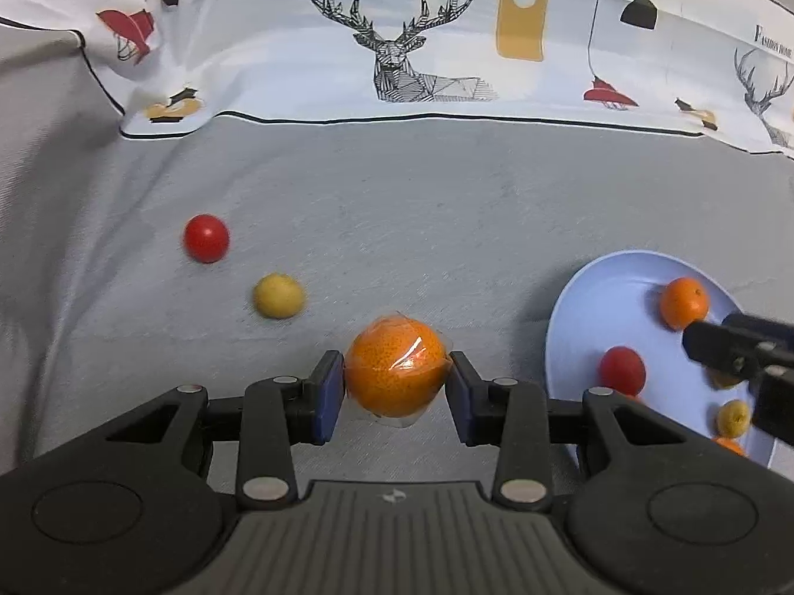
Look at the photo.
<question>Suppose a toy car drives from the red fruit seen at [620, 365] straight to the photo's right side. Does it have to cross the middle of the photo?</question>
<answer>No</answer>
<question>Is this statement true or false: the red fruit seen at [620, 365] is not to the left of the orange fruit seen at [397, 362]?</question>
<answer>True</answer>
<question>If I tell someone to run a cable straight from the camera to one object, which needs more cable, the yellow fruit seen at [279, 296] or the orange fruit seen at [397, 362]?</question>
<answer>The yellow fruit</answer>
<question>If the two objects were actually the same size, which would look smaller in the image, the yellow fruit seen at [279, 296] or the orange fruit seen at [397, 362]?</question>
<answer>The yellow fruit</answer>
